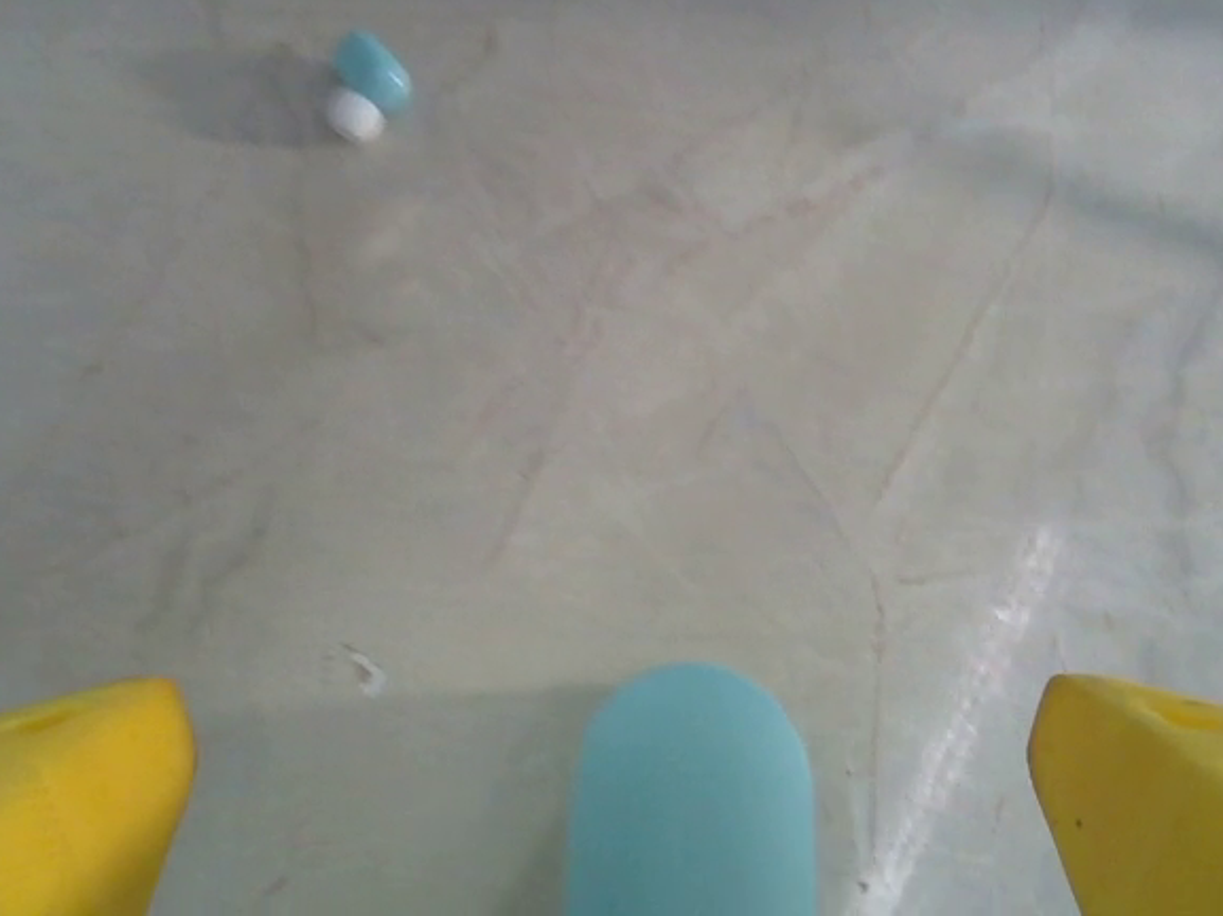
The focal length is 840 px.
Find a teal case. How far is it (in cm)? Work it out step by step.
Pixel: (692, 811)
Edge pixels: (571, 789), (812, 789)
Apparent span = 812 - 571 = 241 px
Real span ~ 4.6 cm
Distance = focal length * real span / apparent span = 840 * 4.6 / 241 = 16.0 cm
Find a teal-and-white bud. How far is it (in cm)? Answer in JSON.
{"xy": [363, 85], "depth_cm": 20.1}
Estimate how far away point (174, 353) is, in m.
0.185
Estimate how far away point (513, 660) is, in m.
0.165
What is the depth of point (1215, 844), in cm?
6.6
